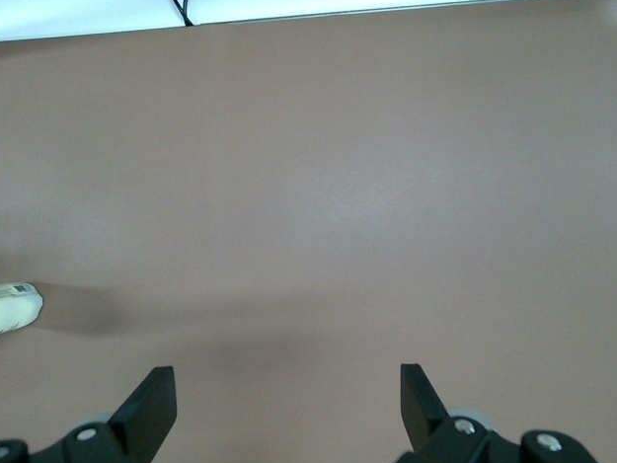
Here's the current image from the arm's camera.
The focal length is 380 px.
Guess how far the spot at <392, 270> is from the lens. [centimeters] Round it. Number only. 62
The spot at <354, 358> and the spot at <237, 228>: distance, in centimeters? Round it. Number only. 29
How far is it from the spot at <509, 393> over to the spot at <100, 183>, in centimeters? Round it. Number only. 76
